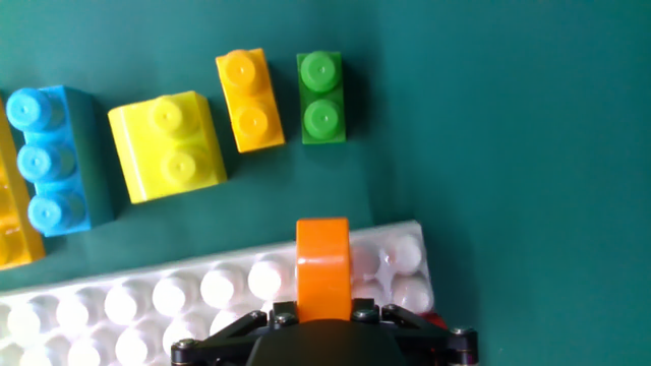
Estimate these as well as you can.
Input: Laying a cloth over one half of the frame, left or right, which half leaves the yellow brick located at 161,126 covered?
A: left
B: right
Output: A
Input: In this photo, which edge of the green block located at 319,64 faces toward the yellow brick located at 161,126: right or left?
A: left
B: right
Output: A
